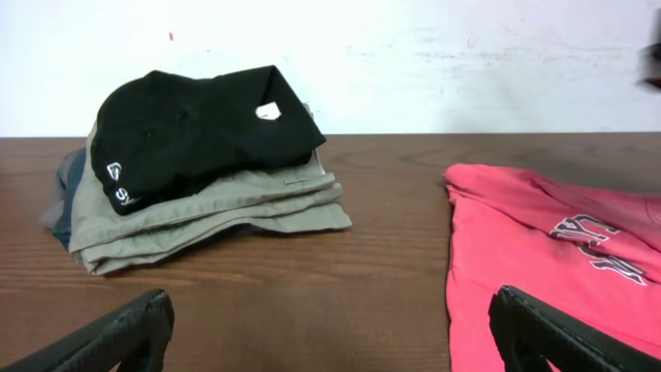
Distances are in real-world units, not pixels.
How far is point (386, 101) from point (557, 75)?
0.301 m

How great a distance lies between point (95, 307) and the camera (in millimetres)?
286

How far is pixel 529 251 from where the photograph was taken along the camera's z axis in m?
0.356

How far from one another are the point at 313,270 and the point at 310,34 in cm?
37.7

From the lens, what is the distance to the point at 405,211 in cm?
41.6

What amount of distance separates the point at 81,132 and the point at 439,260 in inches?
24.86

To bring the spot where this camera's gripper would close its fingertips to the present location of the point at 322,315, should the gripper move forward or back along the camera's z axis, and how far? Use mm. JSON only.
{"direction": "forward", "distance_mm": 190}

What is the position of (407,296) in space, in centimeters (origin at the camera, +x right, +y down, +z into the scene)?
(6.8, 10.0, 30.5)

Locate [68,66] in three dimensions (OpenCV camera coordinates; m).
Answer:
(-0.424, -0.192, 0.532)

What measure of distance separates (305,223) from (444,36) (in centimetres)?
39.4

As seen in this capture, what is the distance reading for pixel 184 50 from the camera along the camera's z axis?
20.83 inches

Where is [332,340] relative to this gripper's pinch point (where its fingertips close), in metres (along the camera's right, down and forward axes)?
(0.000, 0.089, 0.171)

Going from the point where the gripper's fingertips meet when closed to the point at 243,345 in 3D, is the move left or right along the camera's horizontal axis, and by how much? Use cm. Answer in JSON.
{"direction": "left", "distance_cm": 6.9}

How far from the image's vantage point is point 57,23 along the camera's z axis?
501mm

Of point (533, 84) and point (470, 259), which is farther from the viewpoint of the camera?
point (533, 84)

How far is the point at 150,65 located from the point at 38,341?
1.402 ft

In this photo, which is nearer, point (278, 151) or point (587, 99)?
point (278, 151)

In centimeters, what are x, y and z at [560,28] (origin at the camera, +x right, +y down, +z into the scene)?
(37.1, -25.8, 54.1)

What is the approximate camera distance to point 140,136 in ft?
1.099

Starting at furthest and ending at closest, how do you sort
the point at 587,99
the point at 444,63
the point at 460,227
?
1. the point at 587,99
2. the point at 444,63
3. the point at 460,227

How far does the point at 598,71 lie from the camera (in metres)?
0.582

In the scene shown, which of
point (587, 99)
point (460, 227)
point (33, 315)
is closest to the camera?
point (33, 315)

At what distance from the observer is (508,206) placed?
1.358ft

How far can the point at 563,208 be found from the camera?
0.409 meters

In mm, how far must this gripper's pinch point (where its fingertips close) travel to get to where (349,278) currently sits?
234

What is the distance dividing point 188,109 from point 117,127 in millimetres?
73
